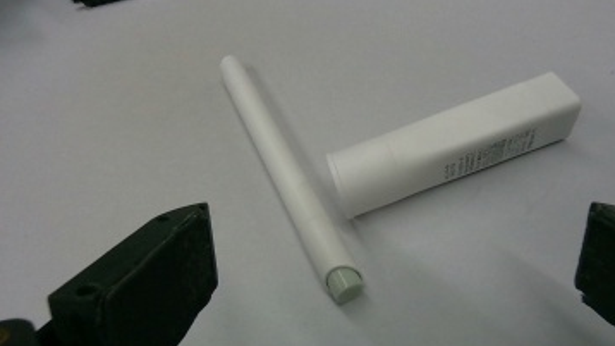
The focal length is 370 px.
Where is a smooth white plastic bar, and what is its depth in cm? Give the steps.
Position in the image: (519, 119)
Endpoints: (337, 187), (577, 97)
Apparent size = √((577 - 337)² + (187 - 97)²) = 256 px
Actual size ≈ 8.7 cm
Distance from the camera = focal length × actual size / apparent size = 370 × 8.7 / 256 = 12.6 cm
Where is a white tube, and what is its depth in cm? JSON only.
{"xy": [337, 271], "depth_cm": 11.9}
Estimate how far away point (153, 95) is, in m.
0.21
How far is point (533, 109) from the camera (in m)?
0.13
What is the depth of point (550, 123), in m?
0.13
